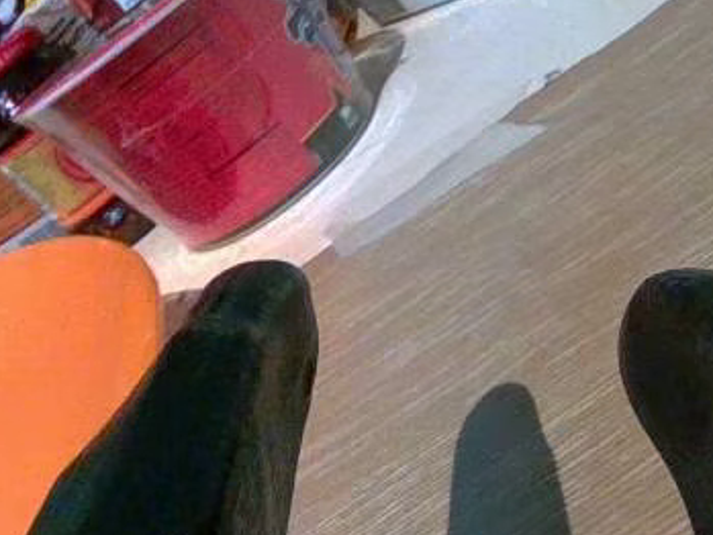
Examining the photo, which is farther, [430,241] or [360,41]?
[360,41]

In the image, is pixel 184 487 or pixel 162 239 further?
pixel 162 239

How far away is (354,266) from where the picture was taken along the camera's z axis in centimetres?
23.0

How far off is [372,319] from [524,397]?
0.202 feet

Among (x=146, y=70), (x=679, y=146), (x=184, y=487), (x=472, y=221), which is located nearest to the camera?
(x=184, y=487)

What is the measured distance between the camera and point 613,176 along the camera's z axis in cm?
18.0

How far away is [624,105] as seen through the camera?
200mm

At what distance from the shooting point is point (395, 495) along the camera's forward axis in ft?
0.493

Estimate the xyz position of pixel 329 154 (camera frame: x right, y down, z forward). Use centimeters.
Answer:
(-0.9, -4.3, 31.0)

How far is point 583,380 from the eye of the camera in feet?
0.460

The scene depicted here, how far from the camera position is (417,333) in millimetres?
183

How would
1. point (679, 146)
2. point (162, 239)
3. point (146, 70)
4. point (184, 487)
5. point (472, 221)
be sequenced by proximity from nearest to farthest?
point (184, 487) < point (679, 146) < point (472, 221) < point (146, 70) < point (162, 239)

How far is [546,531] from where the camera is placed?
12.3 centimetres

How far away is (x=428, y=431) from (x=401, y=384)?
18 mm

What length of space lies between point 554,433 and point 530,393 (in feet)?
0.040

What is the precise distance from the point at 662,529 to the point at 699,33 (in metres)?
0.139

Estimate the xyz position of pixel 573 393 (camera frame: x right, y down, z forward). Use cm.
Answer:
(3.7, 2.1, 14.0)

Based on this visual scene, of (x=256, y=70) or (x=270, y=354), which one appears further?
(x=256, y=70)

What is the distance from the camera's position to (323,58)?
308 mm

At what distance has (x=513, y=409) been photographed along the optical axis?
14.6 centimetres

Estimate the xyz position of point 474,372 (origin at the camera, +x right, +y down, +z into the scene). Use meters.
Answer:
(0.023, 0.020, 0.161)
